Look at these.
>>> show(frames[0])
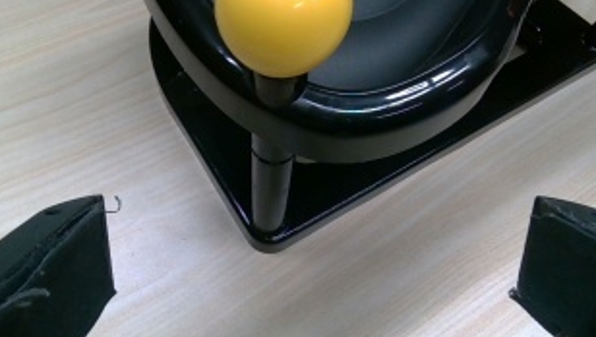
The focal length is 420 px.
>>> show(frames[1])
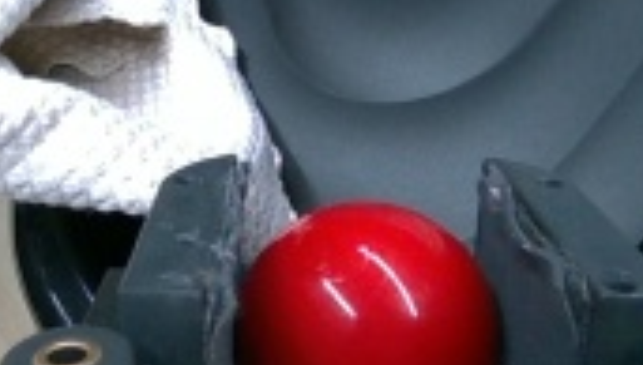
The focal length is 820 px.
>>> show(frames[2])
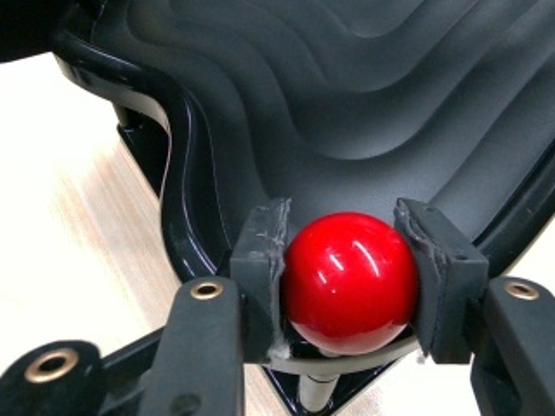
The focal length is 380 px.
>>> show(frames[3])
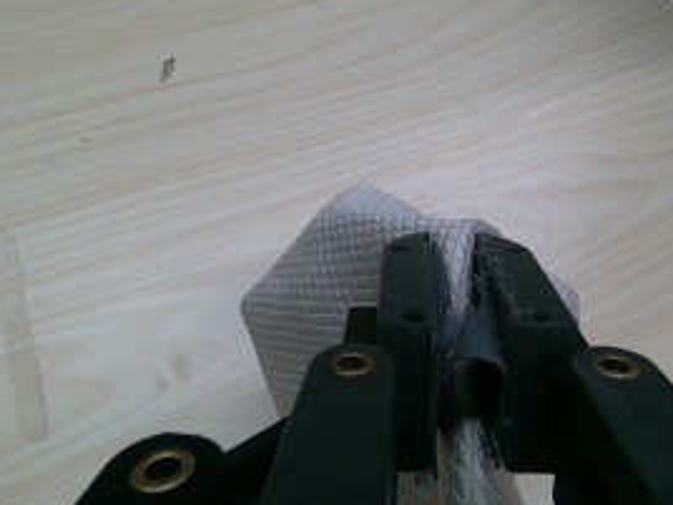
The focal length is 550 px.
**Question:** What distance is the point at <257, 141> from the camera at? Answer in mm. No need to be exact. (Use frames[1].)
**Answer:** 147

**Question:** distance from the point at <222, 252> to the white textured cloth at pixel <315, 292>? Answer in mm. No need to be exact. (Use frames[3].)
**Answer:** 96

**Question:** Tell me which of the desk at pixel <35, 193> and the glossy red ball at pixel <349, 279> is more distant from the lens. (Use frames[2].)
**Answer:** desk

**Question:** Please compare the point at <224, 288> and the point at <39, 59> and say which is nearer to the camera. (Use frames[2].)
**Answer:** point at <224, 288>

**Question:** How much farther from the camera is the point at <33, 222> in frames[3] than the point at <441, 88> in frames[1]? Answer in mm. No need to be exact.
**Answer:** 92

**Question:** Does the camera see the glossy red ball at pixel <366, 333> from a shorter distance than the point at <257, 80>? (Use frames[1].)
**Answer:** yep

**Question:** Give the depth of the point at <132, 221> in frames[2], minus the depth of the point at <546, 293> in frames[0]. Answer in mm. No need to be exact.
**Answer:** 185

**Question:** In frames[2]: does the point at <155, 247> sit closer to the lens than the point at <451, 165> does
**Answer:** nope

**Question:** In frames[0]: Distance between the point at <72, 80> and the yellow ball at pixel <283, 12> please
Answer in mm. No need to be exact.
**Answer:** 210

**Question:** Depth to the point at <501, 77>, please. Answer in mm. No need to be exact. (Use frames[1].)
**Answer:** 147

